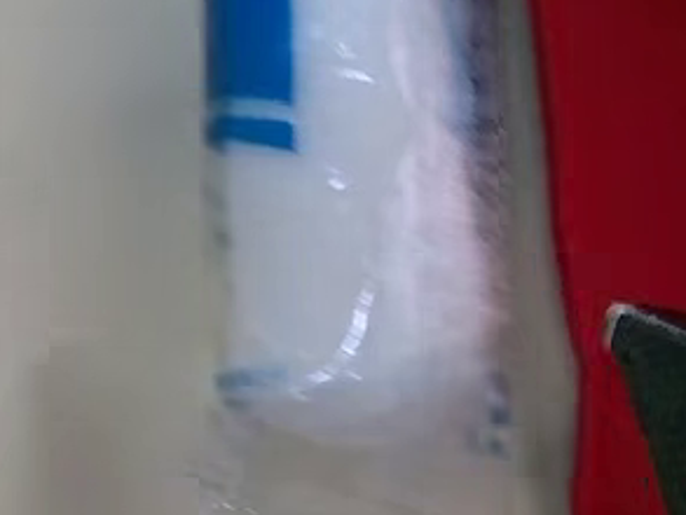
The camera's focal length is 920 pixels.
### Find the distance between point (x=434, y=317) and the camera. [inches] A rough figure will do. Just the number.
4

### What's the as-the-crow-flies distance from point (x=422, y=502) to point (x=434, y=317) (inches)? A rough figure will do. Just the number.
1

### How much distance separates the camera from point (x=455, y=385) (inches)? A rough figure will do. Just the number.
4

